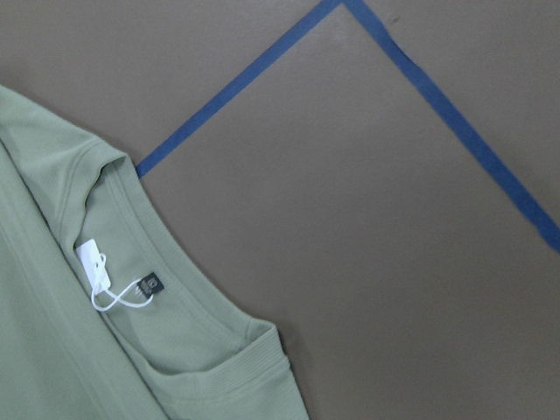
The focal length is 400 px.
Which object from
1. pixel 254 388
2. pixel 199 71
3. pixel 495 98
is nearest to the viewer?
pixel 495 98

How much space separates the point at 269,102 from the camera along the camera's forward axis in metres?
0.269

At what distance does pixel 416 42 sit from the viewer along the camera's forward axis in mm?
242

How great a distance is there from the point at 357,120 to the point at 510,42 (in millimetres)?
94

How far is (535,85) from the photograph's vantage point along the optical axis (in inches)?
8.74

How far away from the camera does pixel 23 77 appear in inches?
13.13

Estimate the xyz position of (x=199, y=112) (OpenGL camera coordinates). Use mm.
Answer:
(-57, 67, -283)

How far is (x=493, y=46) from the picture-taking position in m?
0.229

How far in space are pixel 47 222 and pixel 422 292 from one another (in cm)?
28.2

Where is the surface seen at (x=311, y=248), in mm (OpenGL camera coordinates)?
(20, -25, -256)

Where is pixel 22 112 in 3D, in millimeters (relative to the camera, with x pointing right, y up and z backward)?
(-213, 79, -332)

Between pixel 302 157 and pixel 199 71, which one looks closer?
pixel 302 157

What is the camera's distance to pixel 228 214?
273 millimetres

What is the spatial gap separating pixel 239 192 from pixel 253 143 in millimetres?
34

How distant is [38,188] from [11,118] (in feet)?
0.228

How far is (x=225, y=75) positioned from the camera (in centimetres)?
27.9

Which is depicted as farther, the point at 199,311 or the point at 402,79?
the point at 199,311

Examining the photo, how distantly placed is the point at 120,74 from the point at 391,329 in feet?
0.856

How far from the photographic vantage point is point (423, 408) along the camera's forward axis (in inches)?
9.14

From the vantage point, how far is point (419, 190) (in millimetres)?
238

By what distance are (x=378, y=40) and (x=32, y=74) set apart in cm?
27.5

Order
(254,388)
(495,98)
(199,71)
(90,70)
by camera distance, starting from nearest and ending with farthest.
(495,98) → (254,388) → (199,71) → (90,70)

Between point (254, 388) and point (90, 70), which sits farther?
point (90, 70)
